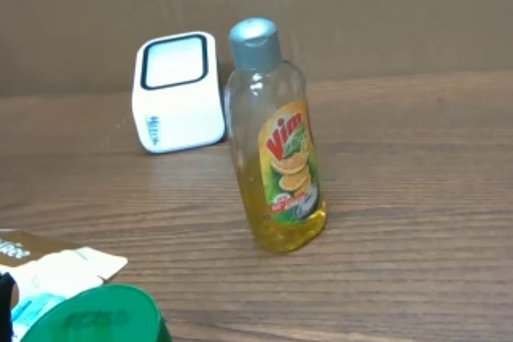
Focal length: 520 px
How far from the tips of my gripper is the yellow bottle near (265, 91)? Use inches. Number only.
9.4
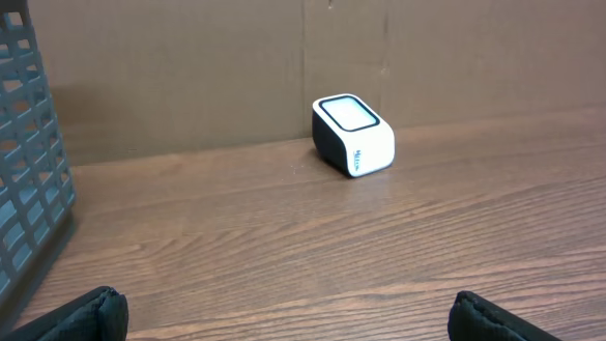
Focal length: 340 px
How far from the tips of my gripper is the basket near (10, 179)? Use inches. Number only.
11.9
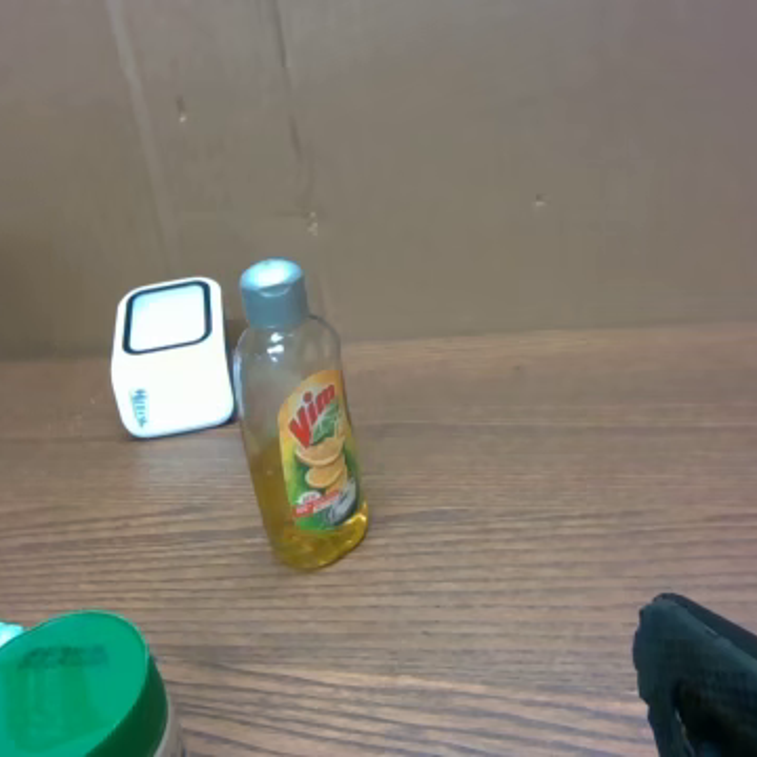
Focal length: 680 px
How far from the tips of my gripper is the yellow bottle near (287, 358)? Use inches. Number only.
9.4
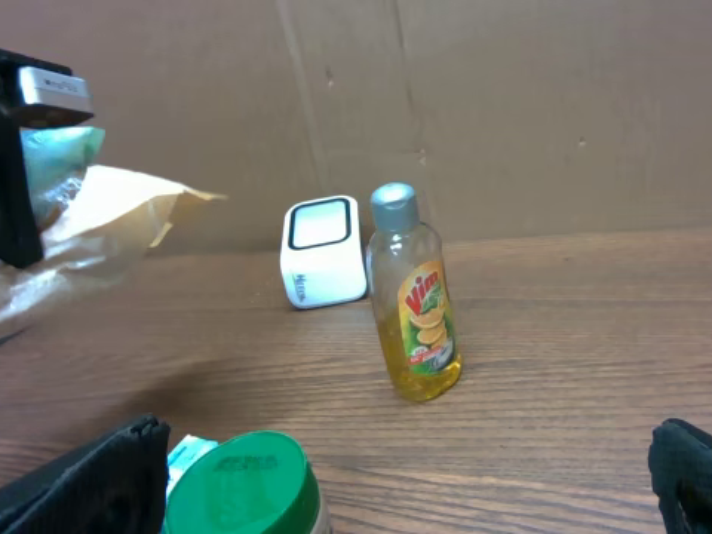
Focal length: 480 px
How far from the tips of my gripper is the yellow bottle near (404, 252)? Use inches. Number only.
9.4
